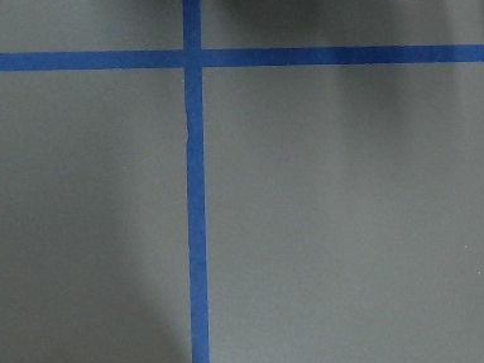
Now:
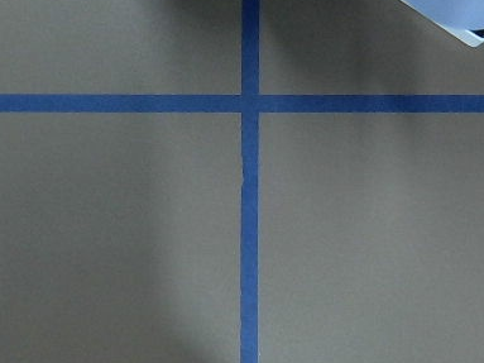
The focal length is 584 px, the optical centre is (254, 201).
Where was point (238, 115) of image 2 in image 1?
[181, 71]
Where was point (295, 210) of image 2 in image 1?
[240, 165]
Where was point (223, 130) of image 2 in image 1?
[166, 86]
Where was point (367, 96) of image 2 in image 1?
[309, 49]
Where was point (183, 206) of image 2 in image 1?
[128, 164]
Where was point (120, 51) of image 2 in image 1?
[58, 7]
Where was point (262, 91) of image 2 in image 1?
[204, 45]
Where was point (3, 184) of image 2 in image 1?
out of view
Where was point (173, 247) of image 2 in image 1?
[119, 205]
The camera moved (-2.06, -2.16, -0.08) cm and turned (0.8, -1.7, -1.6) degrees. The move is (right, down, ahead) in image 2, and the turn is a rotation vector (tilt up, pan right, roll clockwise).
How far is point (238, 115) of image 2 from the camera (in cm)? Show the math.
Same point in image 1: (181, 71)
Lens distortion: small
Without the rotation = (181, 71) rotated by (-0.8, 1.7, 1.6) degrees = (202, 78)
Parallax in y = 78 - 115 = -37 px
Pixels from centre = 78 - 201 = -123 px
Depth = (focal length × move down - pixels from centre × move ahead) / parallax = (584 × (-2.16) - (-123) × (-0.08)) / (-37) = (-1261.44 - 9.84) / (-37) = -1271.28 / (-37) = 34.4 cm
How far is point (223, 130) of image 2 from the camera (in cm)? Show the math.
Same point in image 1: (166, 86)
Lens distortion: small
Without the rotation = (166, 86) rotated by (-0.8, 1.7, 1.6) degrees = (187, 93)
Parallax in y = 93 - 130 = -37 px
Pixels from centre = 93 - 201 = -108 px
Depth = (focal length × move down - pixels from centre × move ahead) / parallax = (584 × (-2.16) - (-108) × (-0.08)) / (-37) = (-1261.44 - 8.64) / (-37) = -1270.08 / (-37) = 34.3 cm
